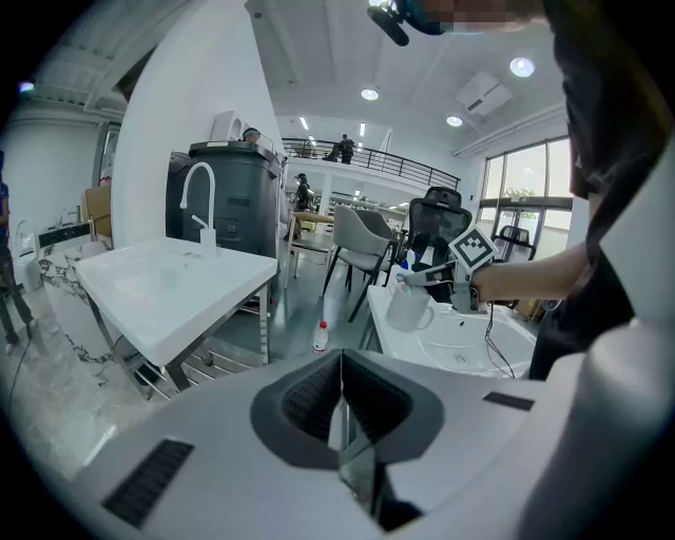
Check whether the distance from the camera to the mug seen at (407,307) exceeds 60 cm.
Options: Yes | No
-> No
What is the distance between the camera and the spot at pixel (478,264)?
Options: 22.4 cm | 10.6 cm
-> 22.4 cm
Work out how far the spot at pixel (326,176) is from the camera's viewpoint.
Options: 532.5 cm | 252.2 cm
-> 532.5 cm
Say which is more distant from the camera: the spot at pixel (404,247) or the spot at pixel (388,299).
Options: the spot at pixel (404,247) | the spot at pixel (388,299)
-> the spot at pixel (404,247)
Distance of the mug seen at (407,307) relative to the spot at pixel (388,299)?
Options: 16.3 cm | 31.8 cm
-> 16.3 cm
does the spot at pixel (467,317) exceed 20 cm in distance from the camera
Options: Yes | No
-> Yes
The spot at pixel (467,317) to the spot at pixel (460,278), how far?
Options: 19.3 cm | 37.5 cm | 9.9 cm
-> 37.5 cm
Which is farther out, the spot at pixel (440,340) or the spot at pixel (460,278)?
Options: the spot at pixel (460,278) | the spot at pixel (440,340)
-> the spot at pixel (440,340)
